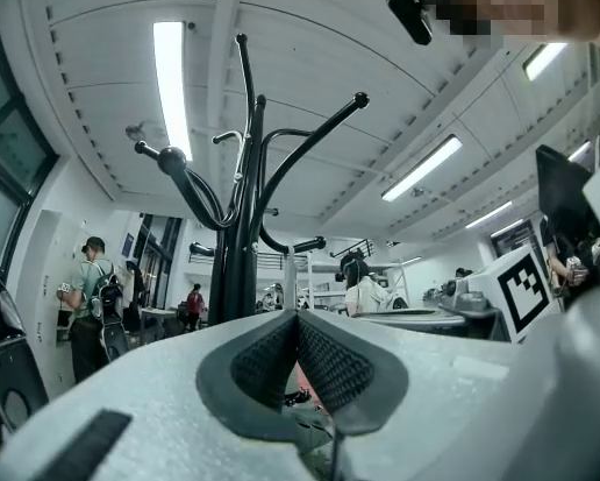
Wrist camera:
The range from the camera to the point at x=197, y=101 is 1.2 metres.
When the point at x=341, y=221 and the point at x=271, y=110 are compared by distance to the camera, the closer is the point at x=271, y=110.
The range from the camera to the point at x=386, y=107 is 1.4 metres.
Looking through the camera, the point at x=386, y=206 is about 3.1 metres away.
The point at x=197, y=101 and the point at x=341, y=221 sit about 3.1 metres from each other.
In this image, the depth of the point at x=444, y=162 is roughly 2.0 metres.
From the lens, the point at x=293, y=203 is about 2.9 metres away.
